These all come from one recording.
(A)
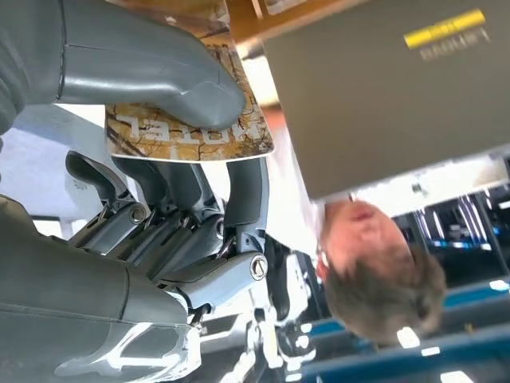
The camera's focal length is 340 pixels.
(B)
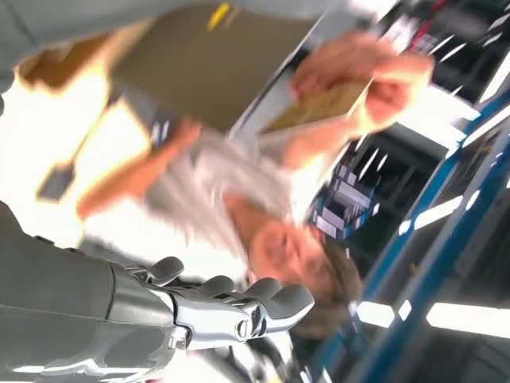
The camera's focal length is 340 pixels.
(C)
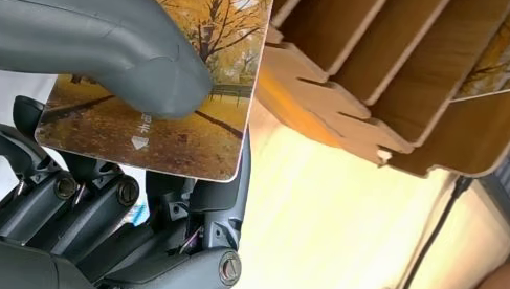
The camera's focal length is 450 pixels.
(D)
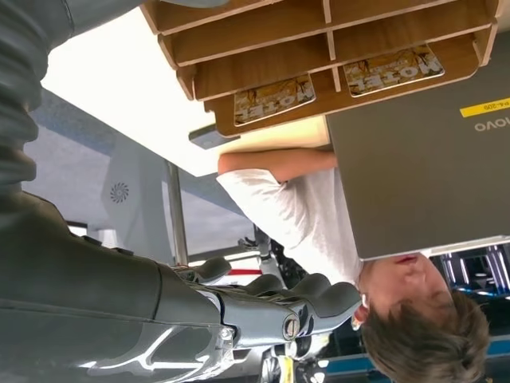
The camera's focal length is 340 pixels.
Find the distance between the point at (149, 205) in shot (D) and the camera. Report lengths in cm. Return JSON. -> {"answer_cm": 151.2}
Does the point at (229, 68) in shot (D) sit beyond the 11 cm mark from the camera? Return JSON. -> {"answer": true}
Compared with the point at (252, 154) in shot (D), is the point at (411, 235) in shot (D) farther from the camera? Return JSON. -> {"answer": false}
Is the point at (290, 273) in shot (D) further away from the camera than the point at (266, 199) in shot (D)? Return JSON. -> {"answer": true}
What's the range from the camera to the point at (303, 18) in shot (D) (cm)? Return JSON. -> {"answer_cm": 20.7}
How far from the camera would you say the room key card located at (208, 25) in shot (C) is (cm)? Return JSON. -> {"answer_cm": 13.3}
